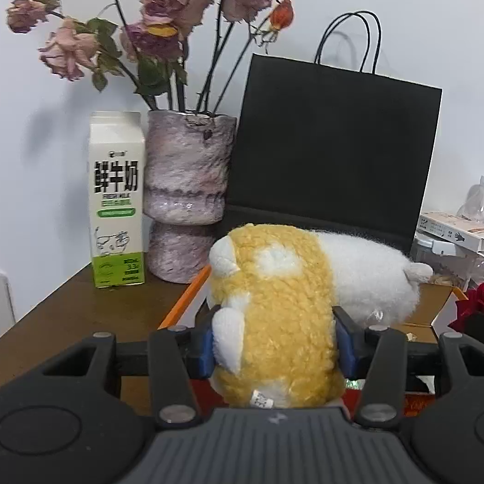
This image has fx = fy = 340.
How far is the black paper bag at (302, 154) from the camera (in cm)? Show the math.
True span ≈ 24.7 cm
Opposite edges: (235, 143), (427, 176)
Span in the image = √((427 - 235)² + (176 - 143)²) = 195 px
Distance = focal length · true span / span in the image = 340 · 24.7 / 195 = 43.1 cm
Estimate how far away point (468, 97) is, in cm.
48.1
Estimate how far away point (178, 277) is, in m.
0.47
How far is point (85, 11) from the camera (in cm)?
46.4
